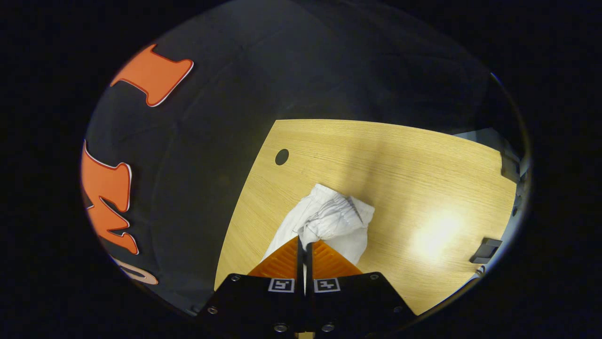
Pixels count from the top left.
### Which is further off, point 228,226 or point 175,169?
point 228,226

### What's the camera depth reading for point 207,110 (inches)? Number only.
11.2

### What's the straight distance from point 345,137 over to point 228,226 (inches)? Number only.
20.2

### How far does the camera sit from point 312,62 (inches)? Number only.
14.2

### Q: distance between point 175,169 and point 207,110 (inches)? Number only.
7.0

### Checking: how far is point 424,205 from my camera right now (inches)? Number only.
7.3

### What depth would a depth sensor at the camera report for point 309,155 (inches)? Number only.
15.2

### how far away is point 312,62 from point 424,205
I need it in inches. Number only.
20.7

